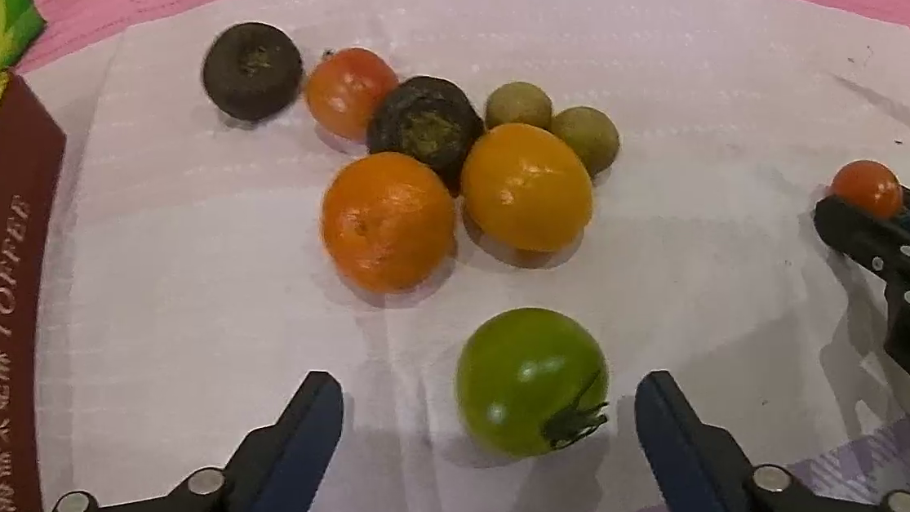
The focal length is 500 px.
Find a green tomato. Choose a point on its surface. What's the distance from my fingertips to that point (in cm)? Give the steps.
Where the fingertips would meet: at (490, 378), depth ≈ 13.1 cm
Green tomato: at (532, 380), depth ≈ 10.8 cm
Forward = object depth - fingertip depth = 10.8 - 13.1 = -2.3 cm
Right of the fingertips ≈ 0.9 cm
Down from the fingertips ≈ -0.5 cm
Straight-line distance = sqrt(forward^2 + right^2 + down^2) = sqrt((-2.3)^2 + 0.9^2 + (-0.5)^2) = 2.5 cm
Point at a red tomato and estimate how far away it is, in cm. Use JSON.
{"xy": [350, 91], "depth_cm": 15.5}
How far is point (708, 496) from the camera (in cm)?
7.2
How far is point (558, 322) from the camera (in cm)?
11.7
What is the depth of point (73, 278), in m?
0.145
